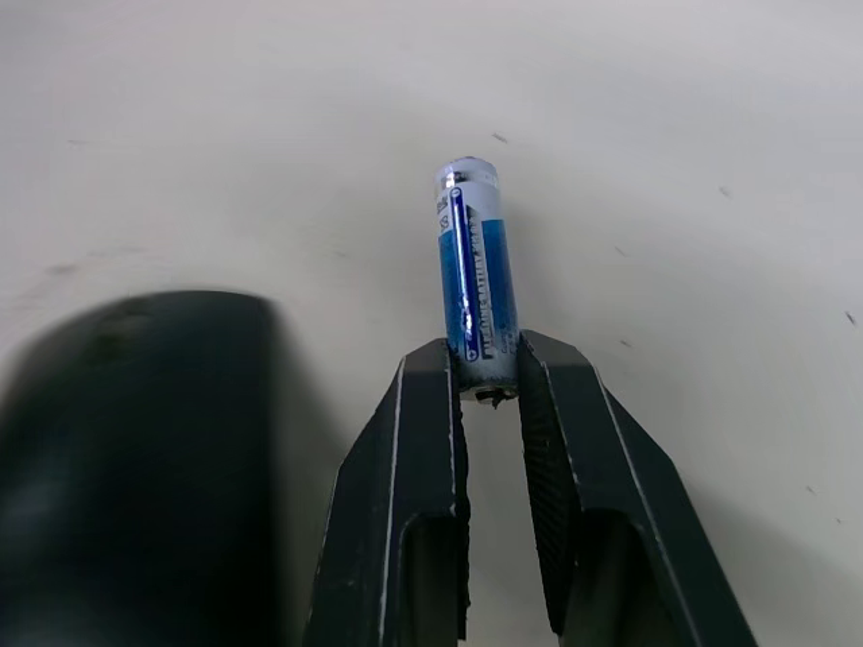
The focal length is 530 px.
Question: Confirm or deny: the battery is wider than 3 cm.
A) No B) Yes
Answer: A

